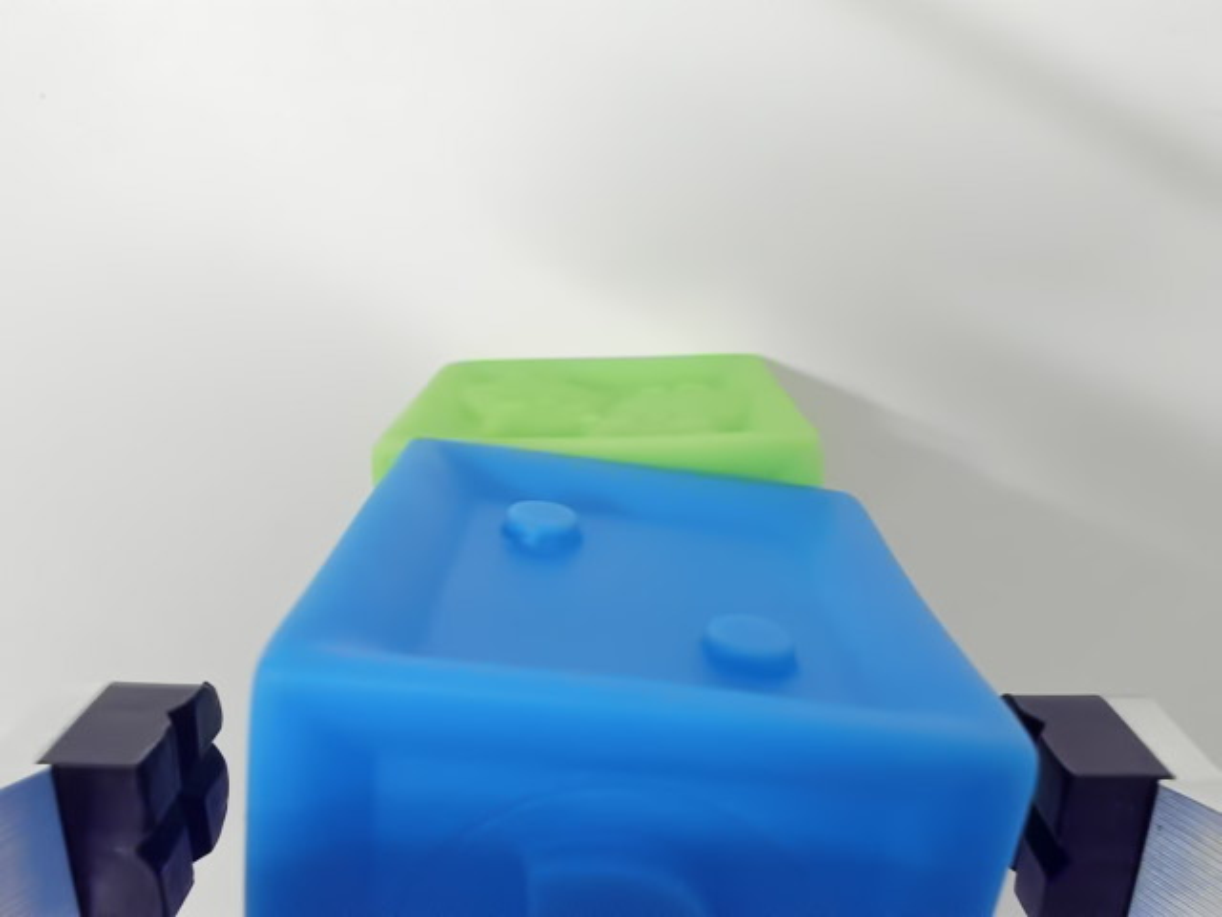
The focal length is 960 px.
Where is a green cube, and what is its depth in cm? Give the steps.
Position in the image: (715, 415)
Endpoints: (400, 416), (806, 420)
Apparent span = sqrt((806 - 400)^2 + (420 - 416)^2) = 406 px
True span: about 5.2 cm
Distance = focal length * true span / apparent span = 960 * 5.2 / 406 = 12.3 cm
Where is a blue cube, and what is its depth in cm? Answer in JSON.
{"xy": [566, 686], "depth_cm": 6.8}
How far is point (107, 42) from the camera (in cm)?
14.3
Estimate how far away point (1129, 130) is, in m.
0.15
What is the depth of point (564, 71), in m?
0.14
